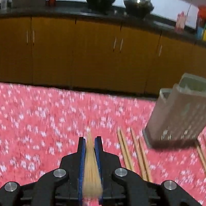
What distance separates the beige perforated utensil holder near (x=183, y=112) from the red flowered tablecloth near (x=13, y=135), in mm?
312 mm
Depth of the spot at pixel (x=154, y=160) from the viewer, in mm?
281 mm
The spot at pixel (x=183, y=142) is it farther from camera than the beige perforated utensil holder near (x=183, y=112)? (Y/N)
Y
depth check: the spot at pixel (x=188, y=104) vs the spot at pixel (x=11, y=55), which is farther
The spot at pixel (x=11, y=55)
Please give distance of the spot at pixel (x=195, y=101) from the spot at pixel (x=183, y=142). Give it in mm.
118 mm
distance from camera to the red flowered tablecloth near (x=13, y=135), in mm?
261 mm
